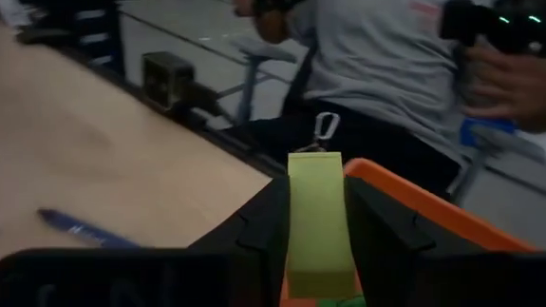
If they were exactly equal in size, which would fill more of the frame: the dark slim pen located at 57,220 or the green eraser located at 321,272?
the green eraser
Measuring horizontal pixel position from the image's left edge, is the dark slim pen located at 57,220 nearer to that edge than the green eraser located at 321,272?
yes
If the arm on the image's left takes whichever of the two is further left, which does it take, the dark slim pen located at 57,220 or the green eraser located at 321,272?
the dark slim pen
